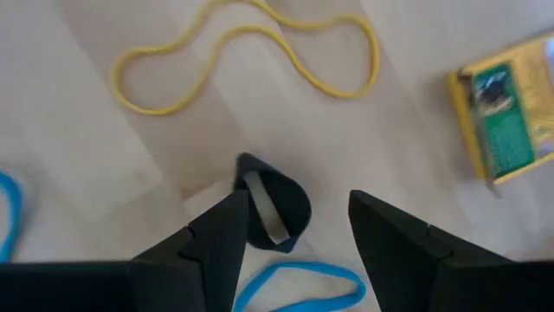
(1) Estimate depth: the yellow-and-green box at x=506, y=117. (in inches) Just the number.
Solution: 6.3
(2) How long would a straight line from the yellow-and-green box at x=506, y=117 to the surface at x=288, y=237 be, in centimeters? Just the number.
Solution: 14.3
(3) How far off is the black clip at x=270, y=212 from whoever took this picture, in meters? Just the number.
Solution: 0.155
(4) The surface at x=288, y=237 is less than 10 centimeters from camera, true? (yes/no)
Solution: no
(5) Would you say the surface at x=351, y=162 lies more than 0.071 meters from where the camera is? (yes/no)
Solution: yes
